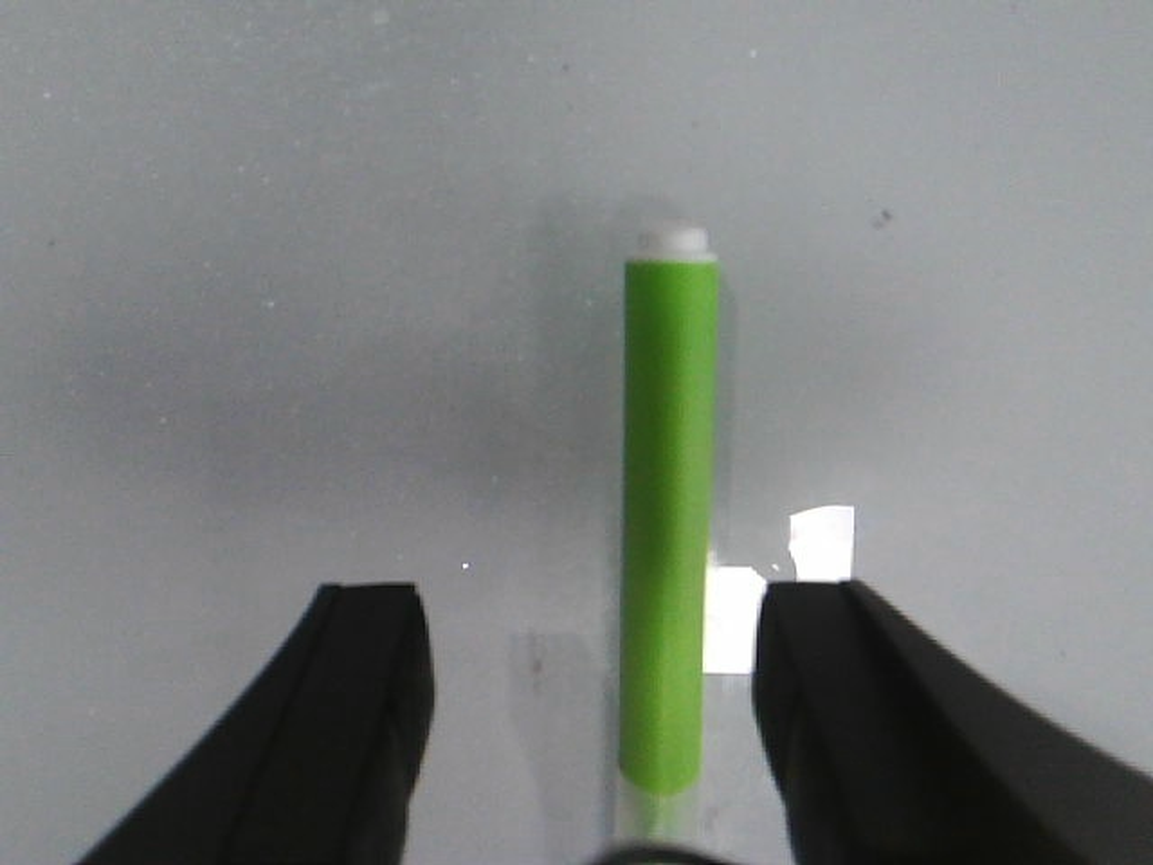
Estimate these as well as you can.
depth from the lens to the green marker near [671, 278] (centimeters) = 15
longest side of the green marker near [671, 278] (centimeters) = 11
